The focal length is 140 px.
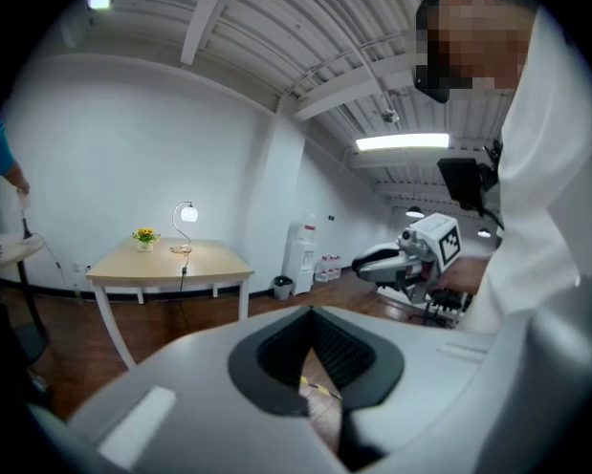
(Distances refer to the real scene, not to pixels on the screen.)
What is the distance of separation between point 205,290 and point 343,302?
2015mm

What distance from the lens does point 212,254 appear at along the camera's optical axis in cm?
106.0

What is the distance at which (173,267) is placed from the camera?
687 millimetres

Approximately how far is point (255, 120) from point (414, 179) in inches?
180.01

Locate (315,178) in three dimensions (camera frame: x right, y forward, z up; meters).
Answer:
(0.349, 2.529, 1.086)

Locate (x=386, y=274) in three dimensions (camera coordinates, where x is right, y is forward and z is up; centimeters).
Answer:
(14.3, 20.2, -6.0)

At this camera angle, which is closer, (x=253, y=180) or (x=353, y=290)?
(x=253, y=180)

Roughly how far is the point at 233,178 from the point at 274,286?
1.548 meters

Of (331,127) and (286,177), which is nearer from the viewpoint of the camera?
(286,177)

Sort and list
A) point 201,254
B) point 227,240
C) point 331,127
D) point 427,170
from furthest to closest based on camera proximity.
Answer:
point 427,170 > point 331,127 > point 227,240 > point 201,254

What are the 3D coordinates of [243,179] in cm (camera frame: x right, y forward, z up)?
(-64.7, 164.8, 70.9)

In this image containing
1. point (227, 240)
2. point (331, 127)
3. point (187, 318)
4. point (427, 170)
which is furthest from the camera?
point (427, 170)

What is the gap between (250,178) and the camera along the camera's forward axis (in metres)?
1.700

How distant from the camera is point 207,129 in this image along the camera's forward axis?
1.210 m

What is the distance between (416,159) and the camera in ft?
6.537

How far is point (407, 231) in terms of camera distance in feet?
0.743

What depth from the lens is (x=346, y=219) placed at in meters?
3.556

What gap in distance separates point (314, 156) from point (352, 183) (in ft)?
5.004

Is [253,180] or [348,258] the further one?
[348,258]

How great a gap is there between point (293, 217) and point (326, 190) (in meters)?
1.006

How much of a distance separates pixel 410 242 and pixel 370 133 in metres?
2.887

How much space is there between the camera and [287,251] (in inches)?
90.35

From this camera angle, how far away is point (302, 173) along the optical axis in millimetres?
2315
